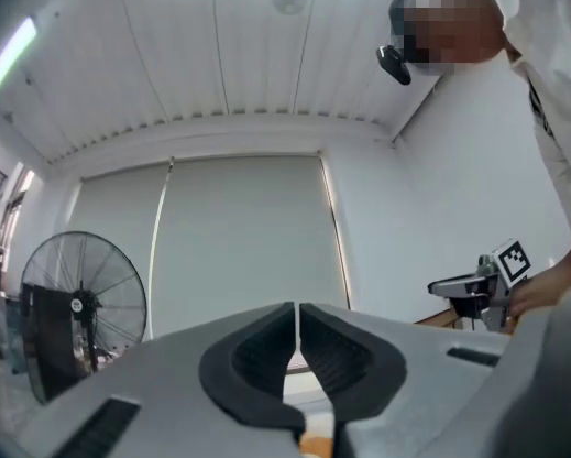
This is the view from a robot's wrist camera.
Depth reading at point (325, 141)? Round it.

roughly 1.9 m

Checking: how far is point (410, 273) from point (204, 102)? Round it.

roughly 2.9 m

Checking: how far is point (204, 102) from my camera right now? Round it.

roughly 1.5 m

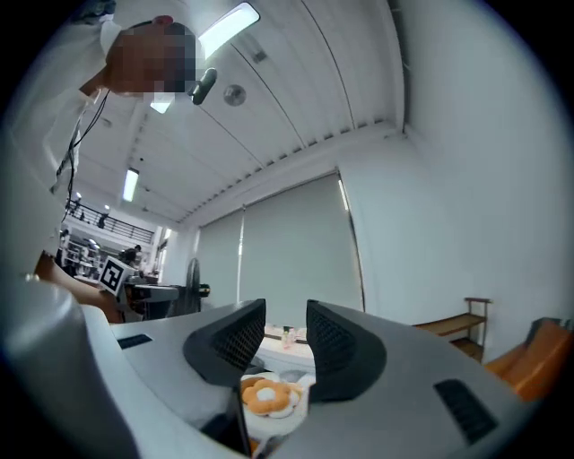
Depth reading at point (296, 187)? Round it.

roughly 2.1 m

Checking: how far is point (192, 224) from point (282, 172)? Round it.

roughly 3.2 m

Checking: how far is point (282, 172) from my camera right now? Round it.

roughly 2.1 m

